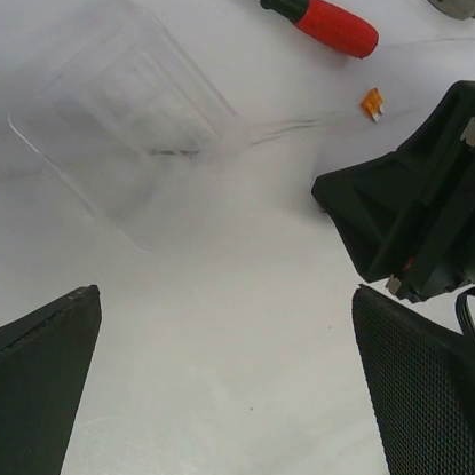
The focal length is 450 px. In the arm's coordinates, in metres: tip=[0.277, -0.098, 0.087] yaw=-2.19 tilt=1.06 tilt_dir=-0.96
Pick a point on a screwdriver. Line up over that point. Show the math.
Screwdriver: at (321, 18)
Going straight down, the gripper lands at: (127, 286)
Offset right in the image ≈ 0.111 m
Offset up in the image ≈ 0.160 m
Image right, in the arm's axes = (cos(yaw), sin(yaw)) = (cos(-2.19), sin(-2.19)) = (-0.580, -0.814)
Image up, in the arm's axes = (-sin(yaw), cos(yaw)) = (0.814, -0.580)
Move = offset right × image right + offset up × image up = 0.111 × (-0.580, -0.814) + 0.160 × (0.814, -0.580) = (0.066, -0.183) m
Goal = tip + move = (0.277, -0.098) + (0.066, -0.183) = (0.343, -0.281) m
Distance to move = √(0.066² + (-0.183)²) = 0.195 m
Lined up already (within 0.02 m)? 0.195 ≥ 0.02, so no
